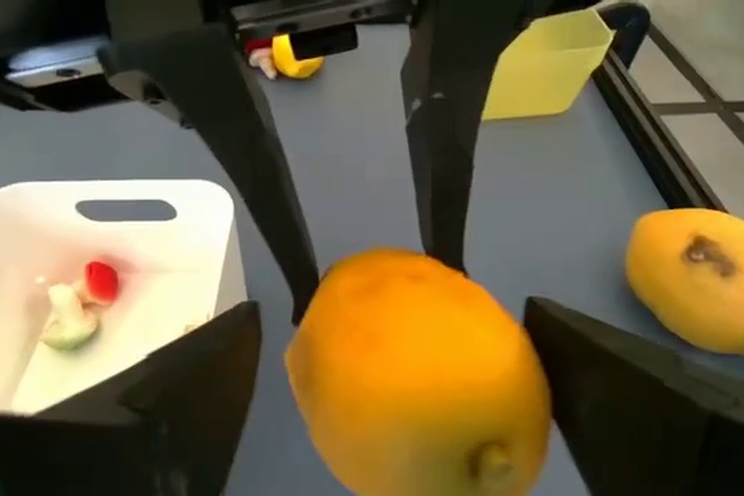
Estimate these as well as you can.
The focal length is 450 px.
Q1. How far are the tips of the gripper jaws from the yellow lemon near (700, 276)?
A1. The fingertips are 21.3 centimetres from the yellow lemon near (700, 276).

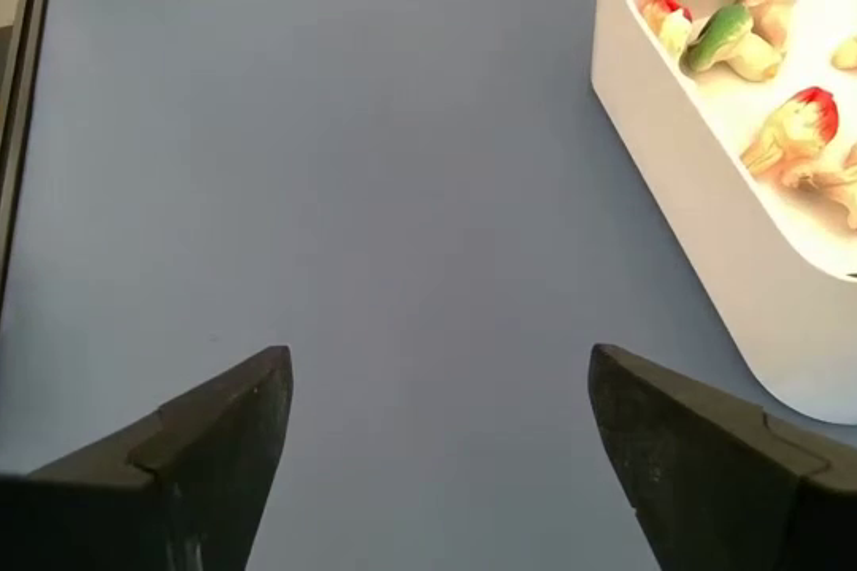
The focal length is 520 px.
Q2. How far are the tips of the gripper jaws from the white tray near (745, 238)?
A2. The fingertips are 10.5 centimetres from the white tray near (745, 238).

